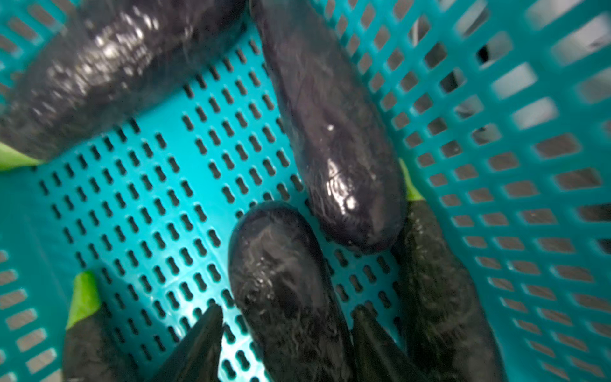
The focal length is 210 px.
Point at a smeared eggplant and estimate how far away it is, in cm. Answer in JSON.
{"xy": [330, 149], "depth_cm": 8.3}
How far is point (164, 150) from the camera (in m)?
0.123
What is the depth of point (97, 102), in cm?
9.7
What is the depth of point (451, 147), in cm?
9.5
